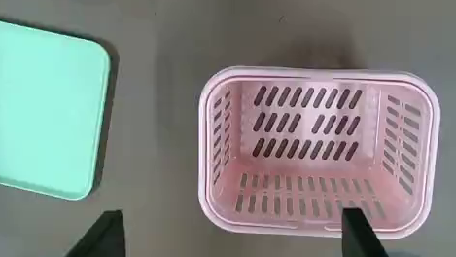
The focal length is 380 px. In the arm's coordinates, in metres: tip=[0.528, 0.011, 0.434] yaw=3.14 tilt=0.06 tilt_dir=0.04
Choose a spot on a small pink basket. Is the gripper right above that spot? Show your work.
Small pink basket: at (301, 145)
Going straight down, the gripper lands at: (268, 82)
Gap right in the picture ≈ 0.051 m
Gap up in the picture ≈ -0.101 m
Picture right, in the arm's axes = (cos(yaw), sin(yaw)) = (cos(3.14), sin(3.14)) = (-1.000, 0.002)
Picture up, in the arm's axes = (-sin(yaw), cos(yaw)) = (-0.002, -1.000)
Move = gap right * picture right + gap up * picture up = 0.051 * (-1.000, 0.002) + (-0.101) * (-0.002, -1.000) = (-0.051, 0.101) m
Goal = tip + move = (0.528, 0.011) + (-0.051, 0.101) = (0.477, 0.112) m
Length of the move = sqrt((-0.051)^2 + 0.101^2) = 0.113 m
Lined up (within 0.02 m)? 0.113 >= 0.02, so no
